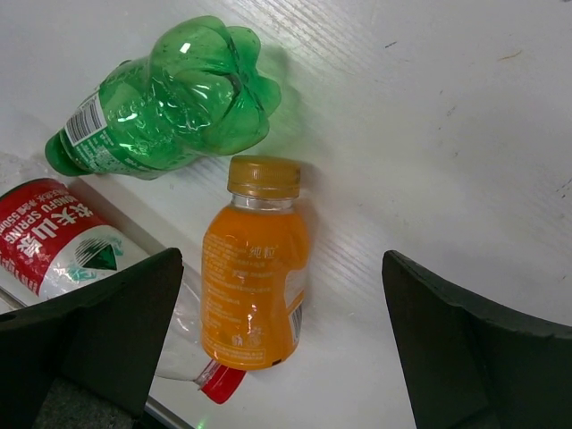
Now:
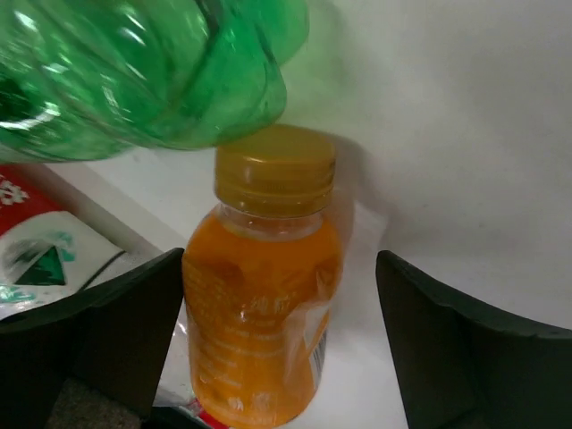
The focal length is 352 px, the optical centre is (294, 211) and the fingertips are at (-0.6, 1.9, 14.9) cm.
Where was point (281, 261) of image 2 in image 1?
[269, 225]
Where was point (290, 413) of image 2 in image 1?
[275, 354]
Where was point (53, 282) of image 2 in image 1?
[108, 268]
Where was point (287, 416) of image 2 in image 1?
[273, 357]
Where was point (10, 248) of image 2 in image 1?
[82, 243]
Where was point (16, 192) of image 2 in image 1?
[86, 210]
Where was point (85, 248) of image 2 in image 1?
[129, 249]
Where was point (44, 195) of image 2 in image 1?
[101, 216]
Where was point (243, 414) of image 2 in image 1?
[242, 349]
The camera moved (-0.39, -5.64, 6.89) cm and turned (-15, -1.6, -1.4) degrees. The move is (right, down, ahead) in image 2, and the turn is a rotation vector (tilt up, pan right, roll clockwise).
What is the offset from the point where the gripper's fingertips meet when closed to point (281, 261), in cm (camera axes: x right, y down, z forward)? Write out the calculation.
Match in image 1: (269, 225)
Lens distortion: small
With the camera's turn undone = (269, 225) rotated by (15, 1.6, 1.4) degrees = (279, 131)
Shift in y = 131 - 261 = -130 px
Pixels from centre = 131 - 211 = -80 px
Depth = (focal length * move down - pixels from centre * move ahead) / shift = (352 * (-5.64) - (-80) * 6.89) / (-130) = (-1985.28 - (-551.2)) / (-130) = -1434.08 / (-130) = 11.0 cm
Right of the camera = (x - centre x) * depth / focal length = (281 - 294) * 11.0 / 352 = -0.4 cm
Down from the camera = (y - centre y) * depth / focal length = (261 - 211) * 11.0 / 352 = 1.6 cm
From the fingertips = (right, down, depth) - fingertips = (-0.4, 1.6, 11.0) - (-0.6, 1.9, 14.9) = (0.2, -0.3, -3.9) cm
Between the fingers? no
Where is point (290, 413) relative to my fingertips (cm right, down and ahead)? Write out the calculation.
Match in image 1: (275, 354)
Lens distortion: small
With the camera's turn undone = (275, 354) rotated by (15, 1.6, 1.4) degrees = (284, 254)
Shift in y = 254 - 413 = -159 px
Pixels from centre = 254 - 211 = 43 px
Depth = (focal length * move down - pixels from centre * move ahead) / shift = (352 * (-5.64) - 43 * 6.89) / (-159) = (-1985.28 - 296.27) / (-159) = -2281.55 / (-159) = 14.3 cm
Right of the camera = (x - centre x) * depth / focal length = (290 - 294) * 14.3 / 352 = -0.2 cm
Down from the camera = (y - centre y) * depth / focal length = (413 - 211) * 14.3 / 352 = 8.2 cm
From the fingertips = (right, down, depth) - fingertips = (-0.2, 8.2, 14.3) - (-0.6, 1.9, 14.9) = (0.4, 6.3, -0.6) cm
Between the fingers? no
